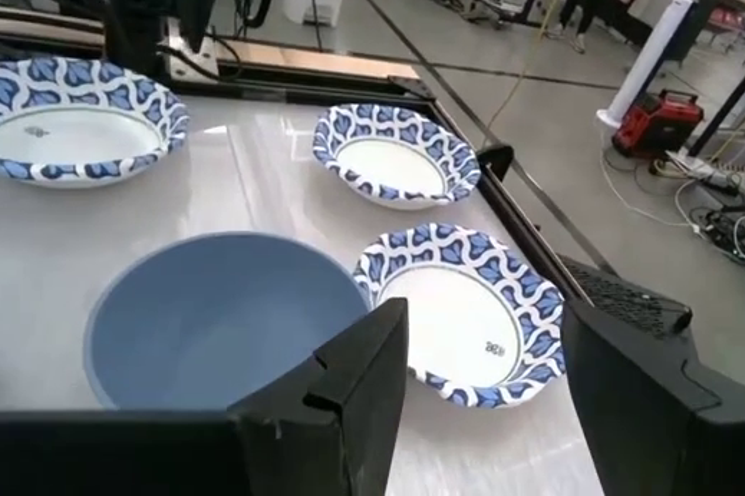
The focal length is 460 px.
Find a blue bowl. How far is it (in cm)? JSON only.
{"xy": [227, 304], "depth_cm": 32.0}
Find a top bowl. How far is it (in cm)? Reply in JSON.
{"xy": [402, 161], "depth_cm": 58.6}
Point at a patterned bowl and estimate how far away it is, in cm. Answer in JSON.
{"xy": [485, 357], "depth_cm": 38.9}
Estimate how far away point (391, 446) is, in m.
0.089
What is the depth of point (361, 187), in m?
0.463
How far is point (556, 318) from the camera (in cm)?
39.7
